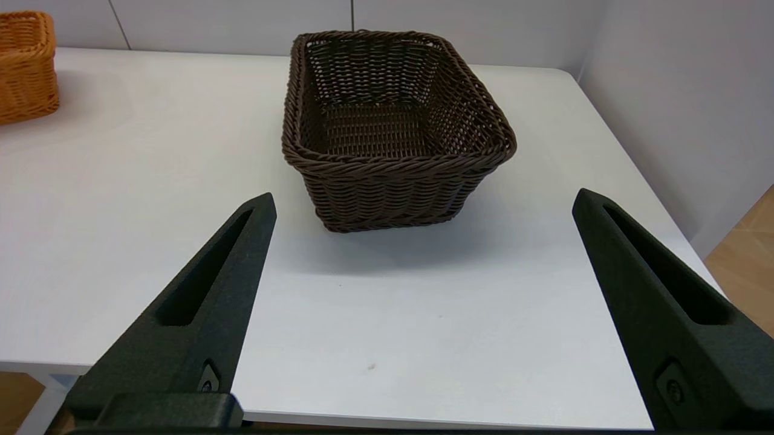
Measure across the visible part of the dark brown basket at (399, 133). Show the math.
Physical size: about 19.8 cm
Edge pixels: (283, 132), (510, 128)
Apparent size = sqrt((510 - 283)^2 + (132 - 128)^2) = 227 px
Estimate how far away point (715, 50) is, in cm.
40.8
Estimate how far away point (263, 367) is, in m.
0.273
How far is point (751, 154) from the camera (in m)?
0.367
